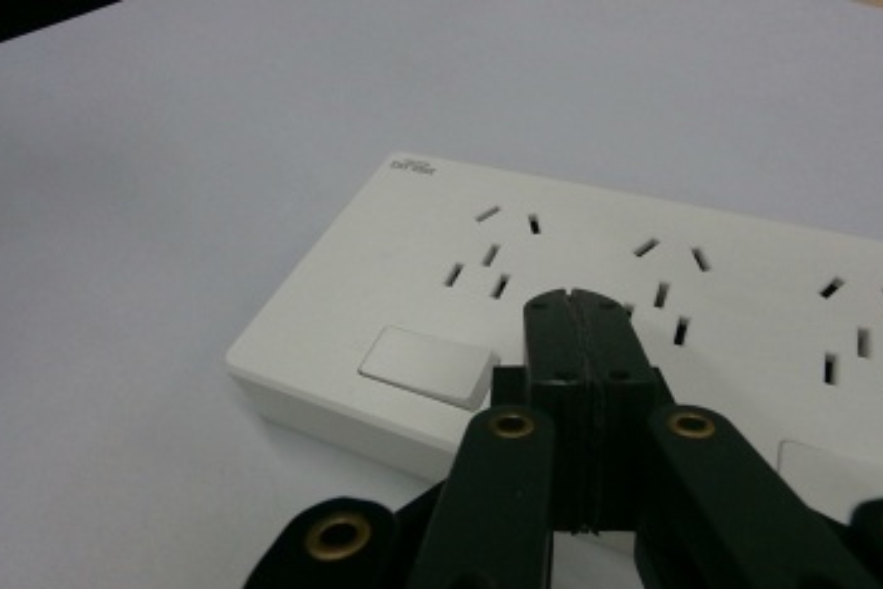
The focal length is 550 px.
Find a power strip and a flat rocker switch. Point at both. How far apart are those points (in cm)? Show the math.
Power strip: at (745, 290), depth: about 12.8 cm
Flat rocker switch: at (421, 366), depth: about 12.1 cm
Difference across the image: about 7.7 cm
Depth difference = 12.8 - 12.1 = 0.7 cm
Total distance = sqrt(difference across the image^2 + depth difference^2) = sqrt(7.7^2 + 0.7^2) = 7.7 cm
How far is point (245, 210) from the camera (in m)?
0.198
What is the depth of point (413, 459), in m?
0.121
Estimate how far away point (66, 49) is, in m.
0.293
